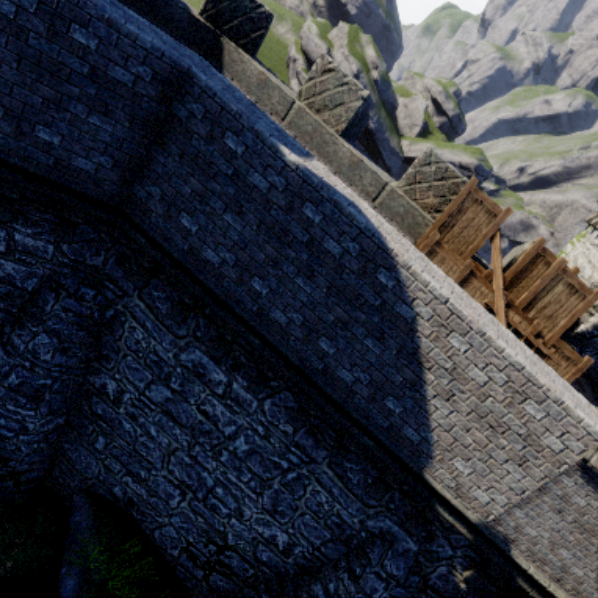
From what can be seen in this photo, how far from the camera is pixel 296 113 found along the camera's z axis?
38.3 feet

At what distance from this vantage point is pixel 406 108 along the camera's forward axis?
68.7 meters

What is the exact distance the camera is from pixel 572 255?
13584 mm

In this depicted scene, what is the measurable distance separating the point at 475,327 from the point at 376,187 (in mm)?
5018

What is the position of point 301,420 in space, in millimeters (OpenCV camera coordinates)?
(49, 2315, 9164)

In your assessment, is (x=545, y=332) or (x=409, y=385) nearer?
(x=409, y=385)

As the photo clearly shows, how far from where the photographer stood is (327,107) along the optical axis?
11697 millimetres

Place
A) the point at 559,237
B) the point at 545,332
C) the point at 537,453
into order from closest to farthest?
1. the point at 537,453
2. the point at 545,332
3. the point at 559,237

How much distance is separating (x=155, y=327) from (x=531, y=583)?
841cm

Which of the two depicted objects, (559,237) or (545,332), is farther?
(559,237)

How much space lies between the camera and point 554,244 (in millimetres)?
68766

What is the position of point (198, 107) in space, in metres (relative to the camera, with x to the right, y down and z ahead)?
(-1.51, -2.81, 8.12)

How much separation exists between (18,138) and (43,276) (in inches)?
114

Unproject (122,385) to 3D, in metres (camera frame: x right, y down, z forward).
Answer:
(-3.76, 1.92, 10.72)

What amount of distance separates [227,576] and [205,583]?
0.73 m

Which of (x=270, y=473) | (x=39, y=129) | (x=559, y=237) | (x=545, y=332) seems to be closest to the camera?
(x=39, y=129)

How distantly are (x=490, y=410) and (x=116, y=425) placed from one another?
799cm

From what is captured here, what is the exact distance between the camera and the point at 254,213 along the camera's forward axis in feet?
26.8

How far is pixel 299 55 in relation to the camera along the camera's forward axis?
63695 mm

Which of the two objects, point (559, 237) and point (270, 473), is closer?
point (270, 473)

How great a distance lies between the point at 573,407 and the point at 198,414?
6920 mm

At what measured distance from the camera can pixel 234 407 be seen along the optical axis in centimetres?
982

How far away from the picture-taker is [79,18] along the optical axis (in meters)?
7.31
